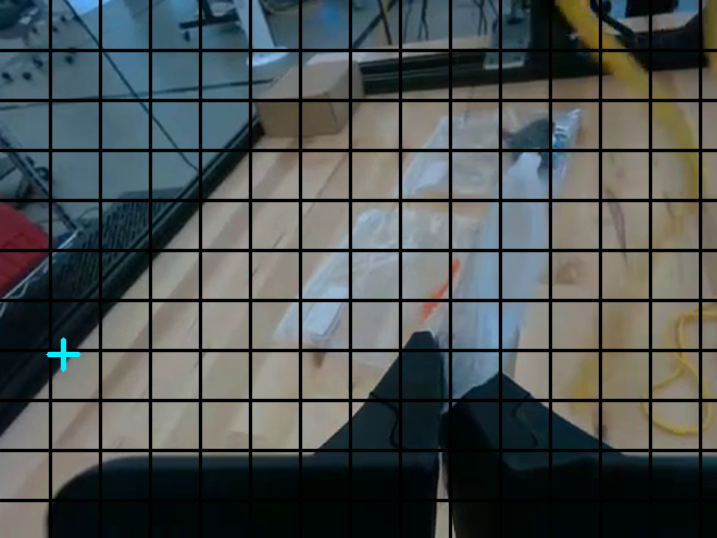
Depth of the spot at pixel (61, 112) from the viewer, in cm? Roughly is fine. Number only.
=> 359
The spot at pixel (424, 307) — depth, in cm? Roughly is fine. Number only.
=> 35
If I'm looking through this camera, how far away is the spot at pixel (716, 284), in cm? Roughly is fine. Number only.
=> 31
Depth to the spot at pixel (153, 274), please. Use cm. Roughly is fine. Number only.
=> 48
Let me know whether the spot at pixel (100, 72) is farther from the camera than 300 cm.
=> yes
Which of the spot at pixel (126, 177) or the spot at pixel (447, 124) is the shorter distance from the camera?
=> spot at pixel (447, 124)
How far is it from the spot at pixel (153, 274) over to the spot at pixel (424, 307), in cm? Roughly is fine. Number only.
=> 28
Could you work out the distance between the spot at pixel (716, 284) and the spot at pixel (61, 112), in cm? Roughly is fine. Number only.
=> 420
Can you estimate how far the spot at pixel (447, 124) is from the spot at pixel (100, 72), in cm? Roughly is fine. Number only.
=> 448
